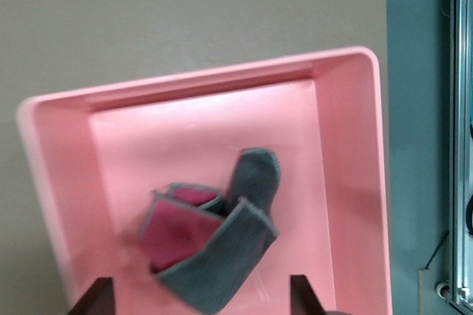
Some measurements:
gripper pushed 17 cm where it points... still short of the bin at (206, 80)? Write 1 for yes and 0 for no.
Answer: 0
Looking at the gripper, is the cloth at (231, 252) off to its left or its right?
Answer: Right
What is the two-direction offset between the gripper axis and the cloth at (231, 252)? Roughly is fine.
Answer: 2 cm right, 3 cm down
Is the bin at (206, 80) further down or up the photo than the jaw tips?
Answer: Up
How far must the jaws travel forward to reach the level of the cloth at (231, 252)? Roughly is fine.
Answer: Roughly 13 cm
